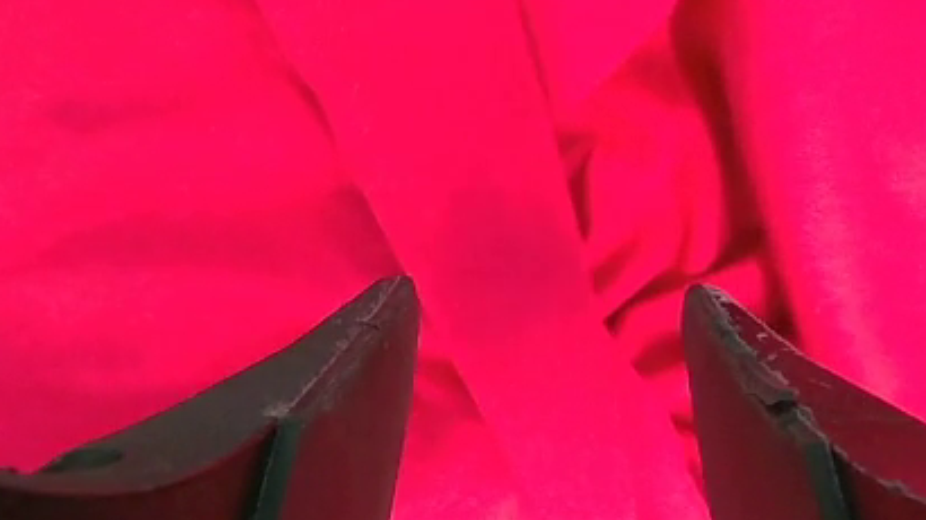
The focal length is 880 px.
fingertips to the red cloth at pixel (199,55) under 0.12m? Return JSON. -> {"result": true}
